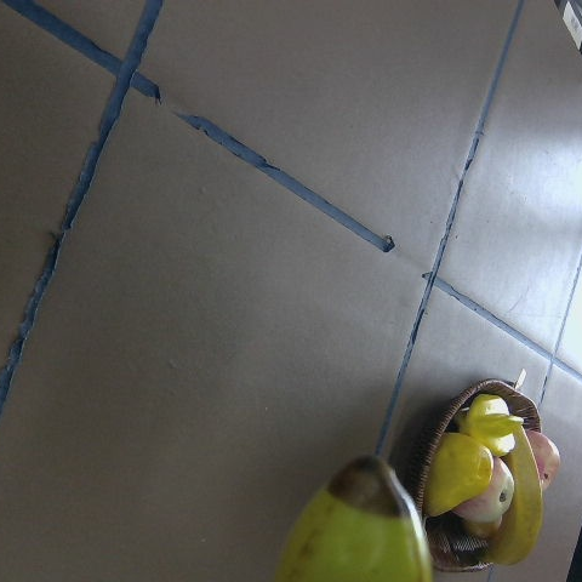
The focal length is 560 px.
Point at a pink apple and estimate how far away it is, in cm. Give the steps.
Location: (489, 506)
Opposite edges: (470, 521), (509, 473)
Apparent size = √((509 − 470)² + (521 − 473)²) = 62 px
Real size ≈ 7.0 cm
Depth = focal length × real size ÷ apparent size = 560 × 7.0 ÷ 62 = 63.2 cm
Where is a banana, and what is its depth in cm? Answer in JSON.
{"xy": [357, 532], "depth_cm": 15.6}
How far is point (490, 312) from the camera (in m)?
0.721
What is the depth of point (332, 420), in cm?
53.5
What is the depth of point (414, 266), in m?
0.589
